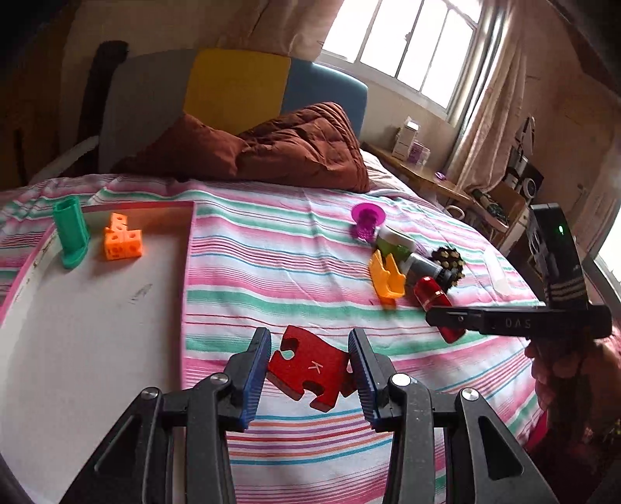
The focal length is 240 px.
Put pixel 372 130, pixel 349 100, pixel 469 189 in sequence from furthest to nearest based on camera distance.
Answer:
pixel 469 189 > pixel 372 130 > pixel 349 100

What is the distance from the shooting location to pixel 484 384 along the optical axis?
0.628 ft

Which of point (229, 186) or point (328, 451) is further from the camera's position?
point (229, 186)

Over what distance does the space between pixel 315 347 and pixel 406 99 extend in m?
1.59

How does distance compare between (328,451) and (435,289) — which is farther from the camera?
(435,289)

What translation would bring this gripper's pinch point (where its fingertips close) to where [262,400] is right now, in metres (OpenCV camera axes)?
(-0.029, 0.050, 0.006)

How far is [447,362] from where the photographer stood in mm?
207

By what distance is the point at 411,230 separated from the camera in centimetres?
43.2

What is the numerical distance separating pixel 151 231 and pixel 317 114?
54.0 cm

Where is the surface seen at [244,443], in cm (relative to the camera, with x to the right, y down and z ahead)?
(-3.8, 10.3, 11.1)

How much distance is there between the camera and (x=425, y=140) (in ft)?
4.26

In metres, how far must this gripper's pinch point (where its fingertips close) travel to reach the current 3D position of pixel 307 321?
0.07

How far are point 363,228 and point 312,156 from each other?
7.63 inches

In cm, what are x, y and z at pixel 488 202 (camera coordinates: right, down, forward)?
(130.7, -49.4, 131.8)

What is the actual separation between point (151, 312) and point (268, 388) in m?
0.11

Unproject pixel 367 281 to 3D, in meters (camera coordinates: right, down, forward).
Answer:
(0.070, 0.013, 0.276)

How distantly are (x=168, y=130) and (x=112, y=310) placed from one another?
0.986ft

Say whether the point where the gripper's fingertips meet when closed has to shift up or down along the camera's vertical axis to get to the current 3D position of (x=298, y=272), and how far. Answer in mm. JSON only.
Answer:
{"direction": "up", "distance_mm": 33}

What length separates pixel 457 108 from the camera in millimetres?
1182

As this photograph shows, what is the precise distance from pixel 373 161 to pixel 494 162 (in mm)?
1360

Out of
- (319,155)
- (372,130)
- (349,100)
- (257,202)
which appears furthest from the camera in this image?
(372,130)

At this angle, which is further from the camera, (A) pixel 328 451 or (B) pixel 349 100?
(B) pixel 349 100

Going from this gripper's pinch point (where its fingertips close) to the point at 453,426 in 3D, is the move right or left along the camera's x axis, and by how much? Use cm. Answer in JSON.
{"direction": "right", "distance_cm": 5.0}

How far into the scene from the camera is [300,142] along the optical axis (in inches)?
17.03

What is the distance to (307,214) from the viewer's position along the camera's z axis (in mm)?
358

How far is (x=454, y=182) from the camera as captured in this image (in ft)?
4.55

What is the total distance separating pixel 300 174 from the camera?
412 millimetres
